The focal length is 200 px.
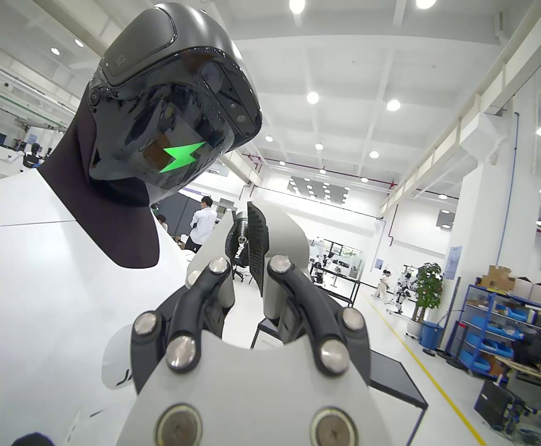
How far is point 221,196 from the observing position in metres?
8.167

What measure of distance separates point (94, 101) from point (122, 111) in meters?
0.029

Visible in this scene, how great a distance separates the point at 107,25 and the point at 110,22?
0.122 meters

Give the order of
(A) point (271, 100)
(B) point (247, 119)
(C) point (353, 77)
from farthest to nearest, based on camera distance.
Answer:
(A) point (271, 100) > (C) point (353, 77) > (B) point (247, 119)

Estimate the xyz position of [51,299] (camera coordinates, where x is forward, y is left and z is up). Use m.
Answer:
(0.156, 0.169, -0.068)

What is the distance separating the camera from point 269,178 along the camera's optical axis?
8.557 meters

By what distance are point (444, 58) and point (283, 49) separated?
3002mm

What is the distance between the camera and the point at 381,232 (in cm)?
744.5

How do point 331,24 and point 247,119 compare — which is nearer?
point 247,119

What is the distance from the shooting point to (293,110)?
18.625ft

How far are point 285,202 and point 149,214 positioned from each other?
8082 mm

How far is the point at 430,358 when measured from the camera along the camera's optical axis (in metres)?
3.932

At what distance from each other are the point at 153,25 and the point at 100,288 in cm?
26.2

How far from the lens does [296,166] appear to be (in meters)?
8.352

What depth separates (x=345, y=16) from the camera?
135.04 inches

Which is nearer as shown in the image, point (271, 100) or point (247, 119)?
point (247, 119)

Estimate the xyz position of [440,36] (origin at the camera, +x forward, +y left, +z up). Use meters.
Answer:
(2.979, -2.998, 2.978)

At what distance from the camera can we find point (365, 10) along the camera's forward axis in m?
3.220

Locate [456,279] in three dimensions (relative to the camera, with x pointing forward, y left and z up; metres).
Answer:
(4.702, -4.857, -1.587)

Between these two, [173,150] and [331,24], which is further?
[331,24]

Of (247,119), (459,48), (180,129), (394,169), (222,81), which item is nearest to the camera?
(222,81)

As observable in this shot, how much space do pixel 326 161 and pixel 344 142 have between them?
1.472 metres

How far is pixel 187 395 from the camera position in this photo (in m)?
0.049
